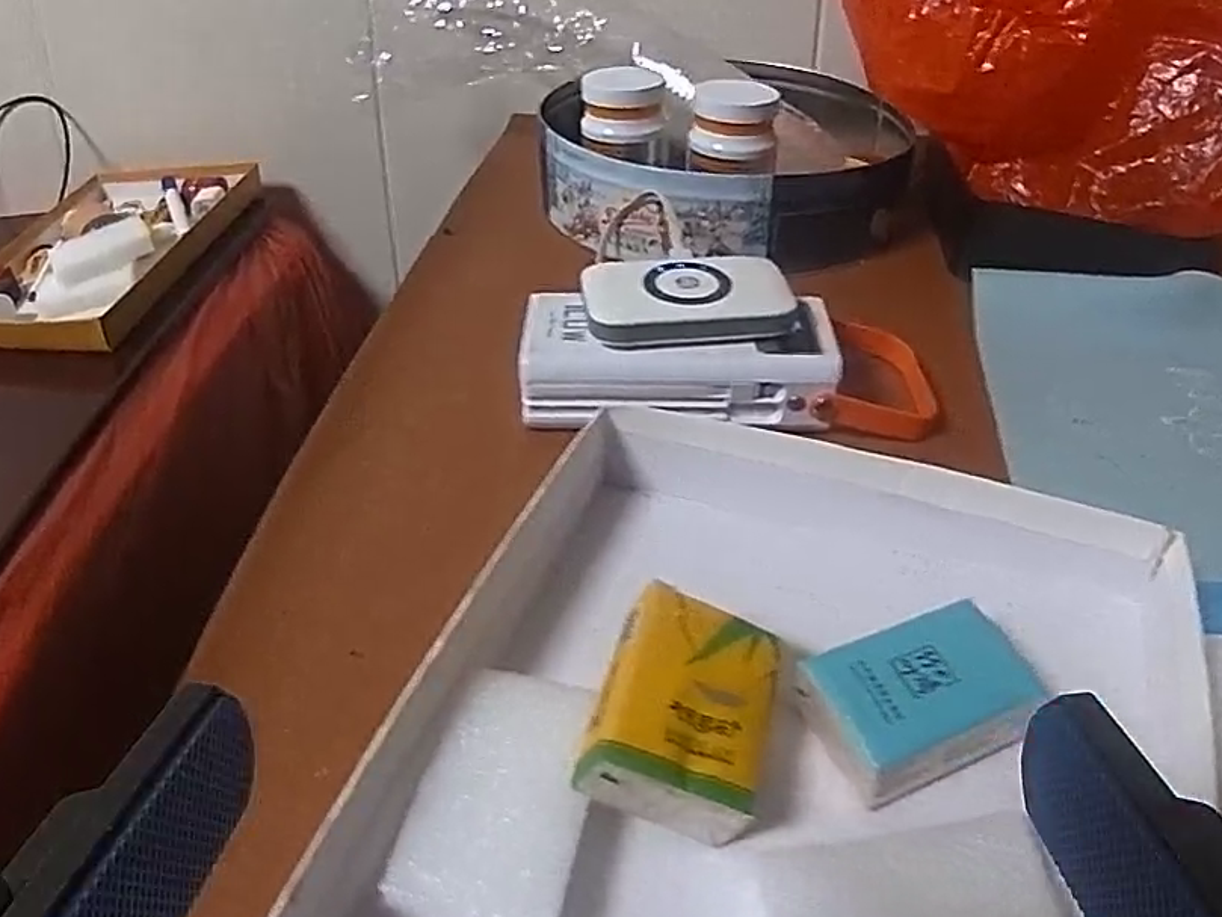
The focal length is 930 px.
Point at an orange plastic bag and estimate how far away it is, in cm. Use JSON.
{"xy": [1085, 68], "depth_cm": 48.9}
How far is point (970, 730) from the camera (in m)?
0.28
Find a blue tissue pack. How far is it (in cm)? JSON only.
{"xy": [919, 698], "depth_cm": 28.6}
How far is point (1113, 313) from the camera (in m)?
0.52
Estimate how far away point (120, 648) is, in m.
0.53
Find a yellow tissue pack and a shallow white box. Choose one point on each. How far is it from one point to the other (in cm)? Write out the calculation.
Yellow tissue pack: pixel (680, 710), depth ~ 27.5 cm
Shallow white box: pixel (1175, 589), depth ~ 31.7 cm
Difference in the image plane ~ 19.8 cm
Depth difference = 31.7 - 27.5 = 4.2 cm
Distance = sqrt(difference in the image plane**2 + depth difference**2) = sqrt(19.8**2 + 4.2**2) = 20.2 cm
